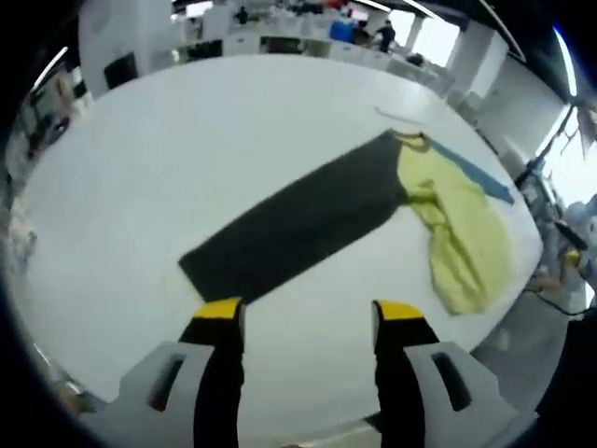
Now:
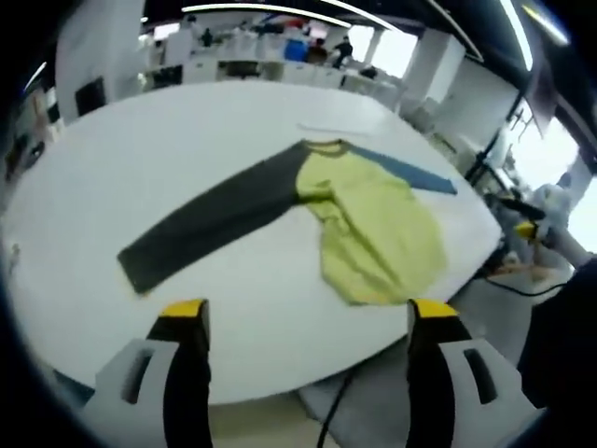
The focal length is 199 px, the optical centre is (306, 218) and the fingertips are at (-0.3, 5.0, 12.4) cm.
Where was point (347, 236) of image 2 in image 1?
[448, 243]
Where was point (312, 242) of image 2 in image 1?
[420, 248]
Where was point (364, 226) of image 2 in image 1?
[462, 234]
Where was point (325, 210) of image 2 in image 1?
[429, 213]
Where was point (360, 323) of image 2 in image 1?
[457, 333]
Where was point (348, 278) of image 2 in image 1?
[452, 288]
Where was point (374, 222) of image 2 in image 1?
[466, 230]
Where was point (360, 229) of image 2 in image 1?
[458, 236]
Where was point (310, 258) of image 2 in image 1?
[419, 265]
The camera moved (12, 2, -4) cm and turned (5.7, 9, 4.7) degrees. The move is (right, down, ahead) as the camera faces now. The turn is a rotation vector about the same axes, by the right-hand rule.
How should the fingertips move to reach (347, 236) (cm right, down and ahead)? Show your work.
Match in image 1: (448, 243)
Lens distortion: too large to triangulate
Estimated depth ≈ 31.8 cm
Right of the camera = (x - centre x) × depth / focal length = (347 - 306) × 31.8 / 199 = 6.6 cm
Down from the camera = (y - centre y) × depth / focal length = (236 - 218) × 31.8 / 199 = 2.9 cm
Offset = (right, down, depth) - fingertips = (6.6, 2.9, 31.8) - (-0.3, 5.0, 12.4) = (6.9, -2.1, 19.4) cm
Is that point where the fingertips would close? no
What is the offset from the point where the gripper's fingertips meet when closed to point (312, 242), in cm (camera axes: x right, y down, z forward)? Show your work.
Match in image 1: (420, 248)
Lens distortion: too large to triangulate
Estimated depth ≈ 30.7 cm
Right of the camera ≈ 0.8 cm
Down from the camera ≈ 3.6 cm
Offset = (right, down, depth) - fingertips = (0.8, 3.6, 30.7) - (-0.3, 5.0, 12.4) = (1.1, -1.4, 18.3) cm
Is that point where the fingertips would close? no
